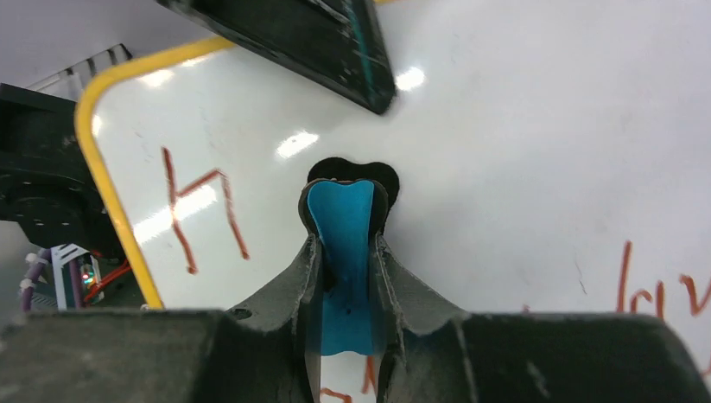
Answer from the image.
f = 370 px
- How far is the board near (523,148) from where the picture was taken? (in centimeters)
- 16.6 centimeters
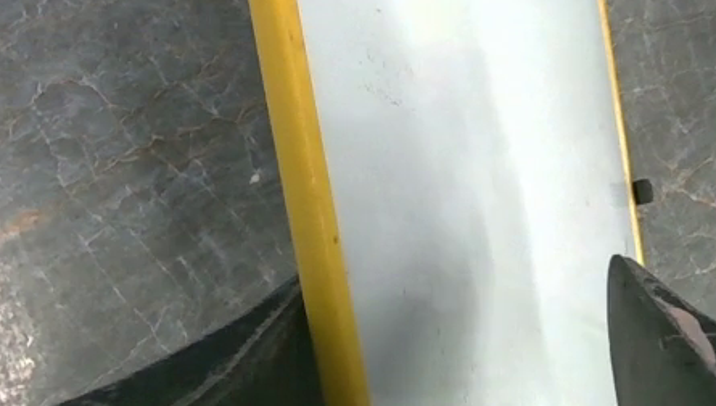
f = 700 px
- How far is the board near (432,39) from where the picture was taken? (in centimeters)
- 15.3 centimeters
